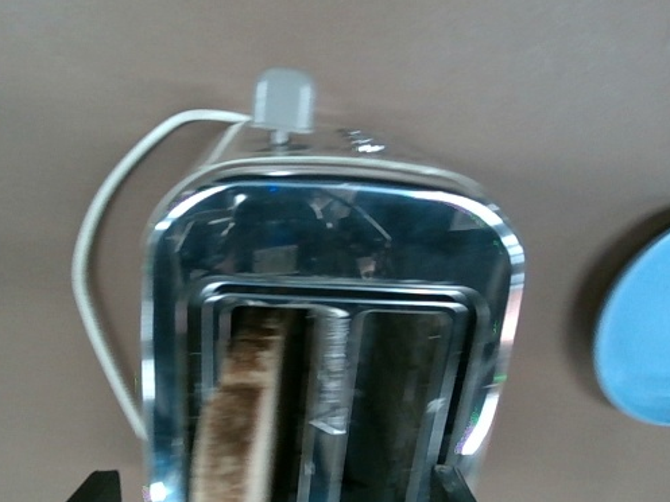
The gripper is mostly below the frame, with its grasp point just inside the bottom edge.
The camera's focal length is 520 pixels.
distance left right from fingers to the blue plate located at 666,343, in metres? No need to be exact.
0.31 m right
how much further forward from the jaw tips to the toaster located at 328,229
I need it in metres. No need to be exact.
0.03 m
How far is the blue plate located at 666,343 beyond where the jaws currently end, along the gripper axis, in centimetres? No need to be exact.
28 cm
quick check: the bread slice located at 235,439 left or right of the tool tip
Left
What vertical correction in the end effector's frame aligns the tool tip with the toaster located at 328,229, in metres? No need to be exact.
0.08 m up
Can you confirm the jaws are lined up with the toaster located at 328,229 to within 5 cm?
No
